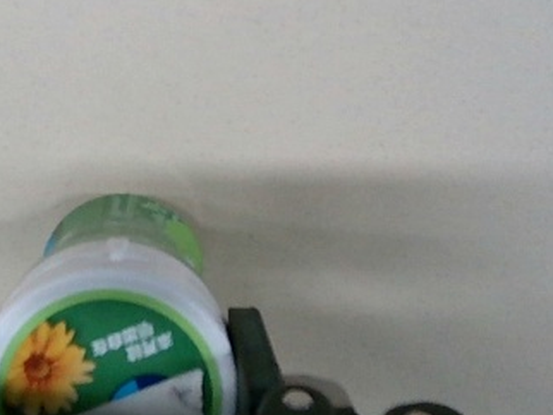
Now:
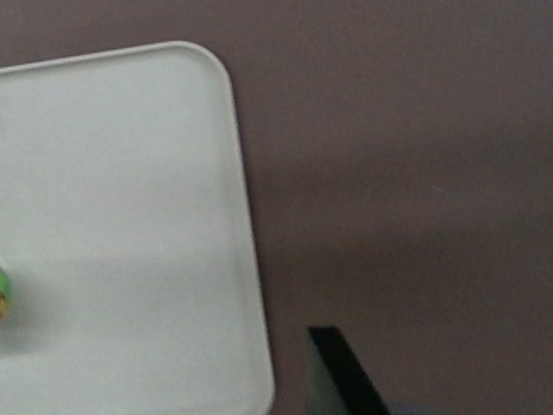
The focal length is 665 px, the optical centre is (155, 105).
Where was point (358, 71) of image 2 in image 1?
out of view
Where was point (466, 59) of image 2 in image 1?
out of view
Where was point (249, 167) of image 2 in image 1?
out of view
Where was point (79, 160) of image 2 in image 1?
[401, 26]
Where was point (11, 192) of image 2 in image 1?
[247, 69]
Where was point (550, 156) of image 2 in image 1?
out of view
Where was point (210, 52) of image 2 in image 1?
out of view
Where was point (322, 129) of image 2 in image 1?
out of view
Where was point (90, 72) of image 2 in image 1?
out of view
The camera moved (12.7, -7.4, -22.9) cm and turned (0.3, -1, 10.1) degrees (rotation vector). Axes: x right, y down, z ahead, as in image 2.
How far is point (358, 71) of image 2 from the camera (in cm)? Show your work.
Same point in image 1: out of view, so can't triangulate
Depth ≈ 43.3 cm
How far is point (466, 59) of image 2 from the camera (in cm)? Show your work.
Same point in image 1: out of view, so can't triangulate
Depth ≈ 43.1 cm
